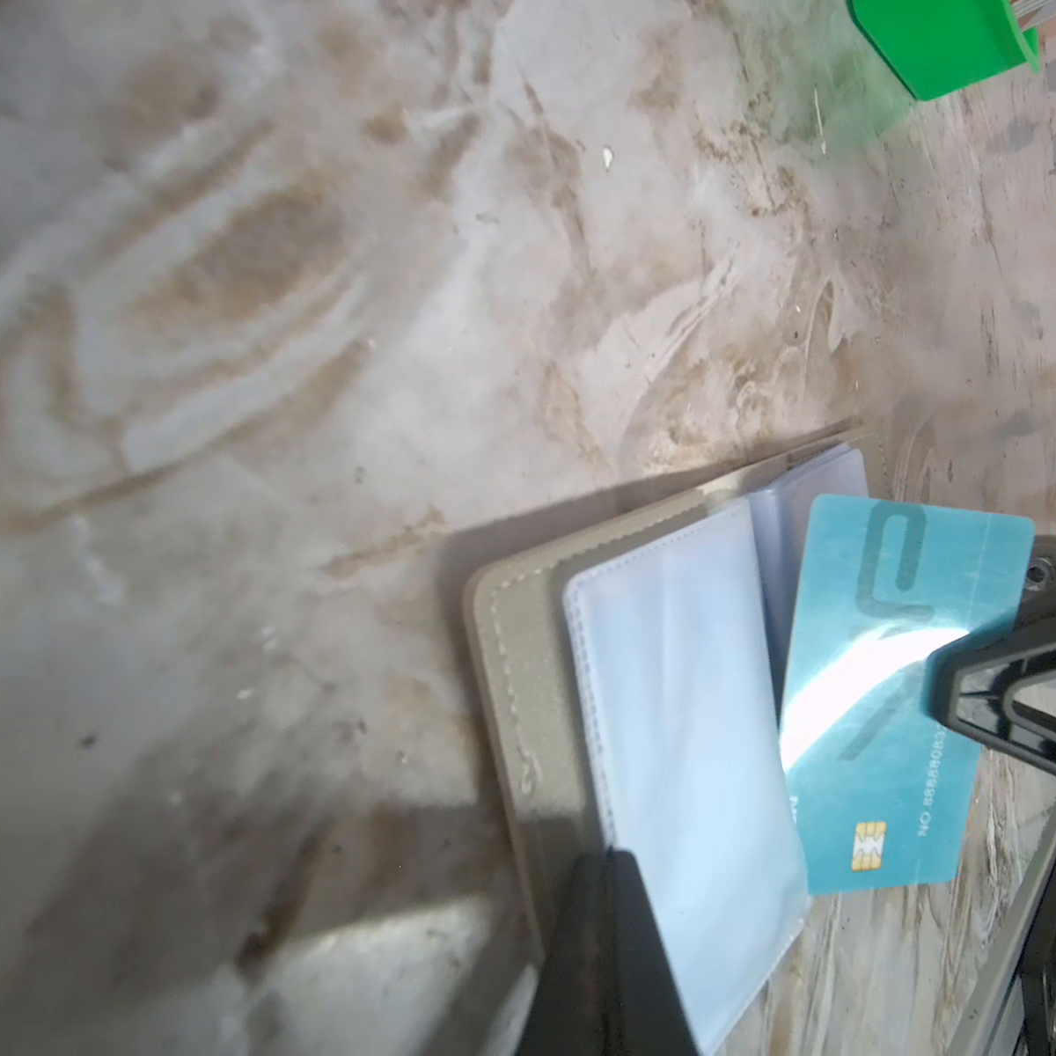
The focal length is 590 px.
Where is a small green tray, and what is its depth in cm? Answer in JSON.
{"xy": [944, 46], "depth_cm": 22.0}
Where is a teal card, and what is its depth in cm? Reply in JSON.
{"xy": [909, 574], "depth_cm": 13.1}
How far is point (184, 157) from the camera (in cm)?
6.8
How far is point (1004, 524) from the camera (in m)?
0.131
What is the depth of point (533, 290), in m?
0.102
